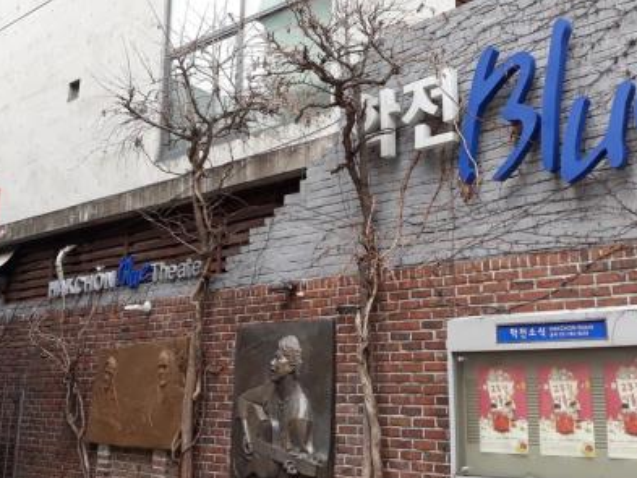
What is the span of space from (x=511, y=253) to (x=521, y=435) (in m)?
1.31

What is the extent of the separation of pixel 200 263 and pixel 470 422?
3952 mm

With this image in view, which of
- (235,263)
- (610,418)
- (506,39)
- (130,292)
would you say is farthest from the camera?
(130,292)

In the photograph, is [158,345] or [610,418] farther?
[158,345]

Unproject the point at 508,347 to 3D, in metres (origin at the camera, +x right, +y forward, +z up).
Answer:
(1.36, 5.88, -0.78)

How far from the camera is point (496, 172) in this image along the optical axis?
625 centimetres

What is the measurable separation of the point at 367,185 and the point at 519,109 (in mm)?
1567

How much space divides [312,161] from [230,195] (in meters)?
1.44

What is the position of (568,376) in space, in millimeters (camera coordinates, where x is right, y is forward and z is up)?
(1723, 5663, -949)

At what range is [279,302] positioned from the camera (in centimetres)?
780

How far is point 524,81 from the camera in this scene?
6207 mm

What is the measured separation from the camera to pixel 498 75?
637cm

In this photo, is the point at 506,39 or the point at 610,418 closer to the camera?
the point at 610,418

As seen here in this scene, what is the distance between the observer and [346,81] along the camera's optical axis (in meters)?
6.92

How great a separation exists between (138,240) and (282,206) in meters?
3.05

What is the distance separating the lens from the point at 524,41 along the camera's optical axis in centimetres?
650

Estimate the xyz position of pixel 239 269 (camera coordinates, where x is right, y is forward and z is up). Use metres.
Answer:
(-0.80, 8.32, -0.31)

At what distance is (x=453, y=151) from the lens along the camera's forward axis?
6704mm

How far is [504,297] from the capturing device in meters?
6.12

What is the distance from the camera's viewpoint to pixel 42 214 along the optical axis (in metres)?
12.2

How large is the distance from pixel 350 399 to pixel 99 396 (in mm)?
3994

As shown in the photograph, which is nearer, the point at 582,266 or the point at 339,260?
the point at 582,266

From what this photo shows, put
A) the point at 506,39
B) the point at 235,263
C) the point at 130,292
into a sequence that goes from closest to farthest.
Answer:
the point at 506,39 < the point at 235,263 < the point at 130,292
